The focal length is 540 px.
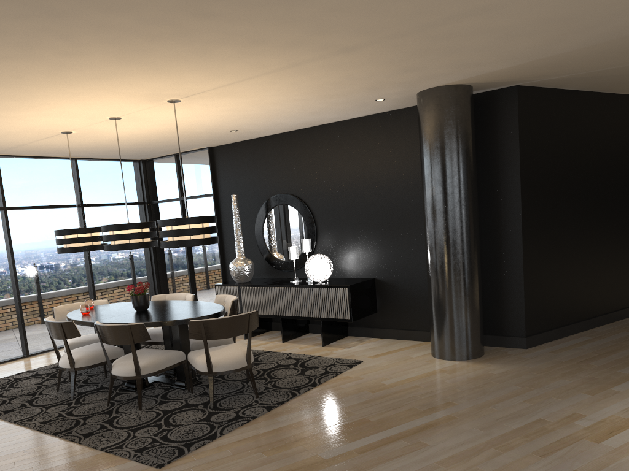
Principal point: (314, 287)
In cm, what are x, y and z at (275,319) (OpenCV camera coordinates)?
(-56, 47, 784)

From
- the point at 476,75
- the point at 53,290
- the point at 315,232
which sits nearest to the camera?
the point at 476,75

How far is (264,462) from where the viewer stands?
362 cm

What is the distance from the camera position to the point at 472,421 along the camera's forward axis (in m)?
4.01

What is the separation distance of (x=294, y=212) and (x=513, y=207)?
2.88m

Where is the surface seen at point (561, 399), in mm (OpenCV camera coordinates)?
(1952, 887, 4282)

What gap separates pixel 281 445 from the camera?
152 inches

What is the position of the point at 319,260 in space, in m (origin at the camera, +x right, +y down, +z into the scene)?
(0.06, -0.33, 6.59)

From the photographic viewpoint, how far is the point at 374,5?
3044 mm

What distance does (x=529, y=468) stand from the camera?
10.6 feet

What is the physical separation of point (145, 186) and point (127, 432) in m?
5.52

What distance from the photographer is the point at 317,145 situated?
274 inches

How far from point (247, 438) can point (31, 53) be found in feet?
9.65

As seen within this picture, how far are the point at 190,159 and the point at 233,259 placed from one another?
1.71 m

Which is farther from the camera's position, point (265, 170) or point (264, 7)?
point (265, 170)

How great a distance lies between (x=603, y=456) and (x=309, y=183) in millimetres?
4860

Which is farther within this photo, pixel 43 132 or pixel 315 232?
pixel 315 232

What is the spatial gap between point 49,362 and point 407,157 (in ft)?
17.1

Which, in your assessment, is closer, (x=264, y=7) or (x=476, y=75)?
(x=264, y=7)

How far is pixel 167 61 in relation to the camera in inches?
148

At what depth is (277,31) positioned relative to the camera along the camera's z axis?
10.9 ft

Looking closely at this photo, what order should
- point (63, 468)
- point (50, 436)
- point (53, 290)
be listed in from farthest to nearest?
point (53, 290), point (50, 436), point (63, 468)

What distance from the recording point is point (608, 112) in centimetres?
633
